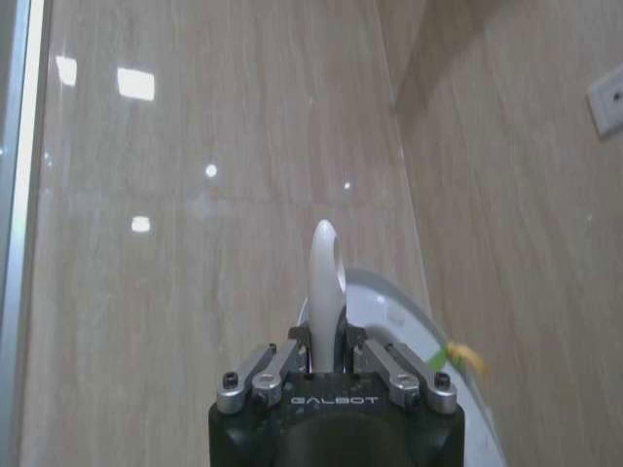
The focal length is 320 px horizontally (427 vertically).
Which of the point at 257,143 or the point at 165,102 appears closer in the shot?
the point at 165,102

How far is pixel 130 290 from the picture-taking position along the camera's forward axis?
69.9cm

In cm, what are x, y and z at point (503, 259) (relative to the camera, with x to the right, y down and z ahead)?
(53.3, 4.3, 85.6)

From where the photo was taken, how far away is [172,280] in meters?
0.741

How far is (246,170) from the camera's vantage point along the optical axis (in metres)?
0.895

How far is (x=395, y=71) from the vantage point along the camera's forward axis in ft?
4.137

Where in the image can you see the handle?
(325,282)

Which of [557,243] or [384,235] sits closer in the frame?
[557,243]

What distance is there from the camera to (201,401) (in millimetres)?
692

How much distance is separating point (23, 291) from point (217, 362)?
0.390m

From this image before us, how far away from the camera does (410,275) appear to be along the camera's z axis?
1055 mm

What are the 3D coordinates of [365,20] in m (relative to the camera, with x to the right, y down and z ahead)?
(0.235, -0.699, 1.334)

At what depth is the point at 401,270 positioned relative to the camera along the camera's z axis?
1047 millimetres

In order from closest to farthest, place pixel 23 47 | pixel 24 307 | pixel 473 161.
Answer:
pixel 24 307 < pixel 23 47 < pixel 473 161

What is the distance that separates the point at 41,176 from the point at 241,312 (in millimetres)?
488

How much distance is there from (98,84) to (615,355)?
4.123 feet

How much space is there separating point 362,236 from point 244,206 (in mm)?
388

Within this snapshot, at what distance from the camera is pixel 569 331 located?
0.710 metres
